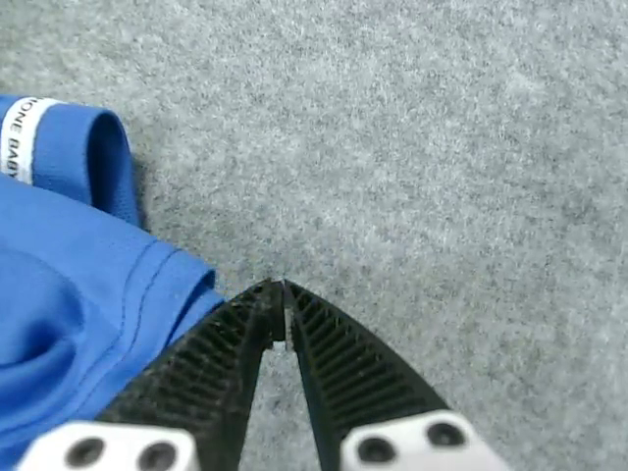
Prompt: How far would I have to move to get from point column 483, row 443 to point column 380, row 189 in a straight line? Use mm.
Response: 106

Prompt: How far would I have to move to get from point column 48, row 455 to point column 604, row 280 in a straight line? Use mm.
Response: 190

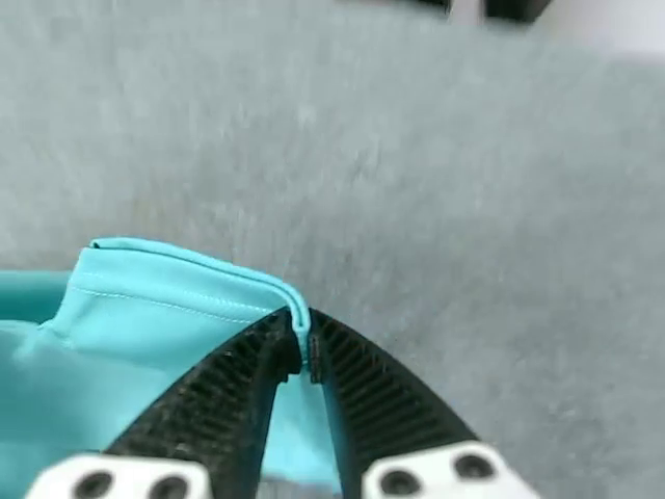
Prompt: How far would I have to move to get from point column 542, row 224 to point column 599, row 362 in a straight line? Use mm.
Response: 103

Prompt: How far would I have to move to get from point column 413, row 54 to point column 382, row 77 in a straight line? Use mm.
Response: 33

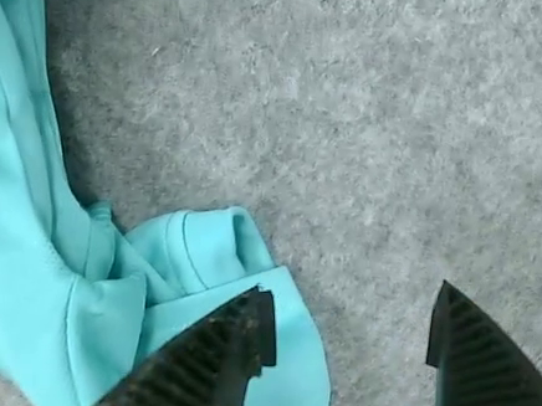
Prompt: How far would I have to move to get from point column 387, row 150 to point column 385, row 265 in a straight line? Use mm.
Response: 50

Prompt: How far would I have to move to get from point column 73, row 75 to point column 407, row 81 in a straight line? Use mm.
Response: 129

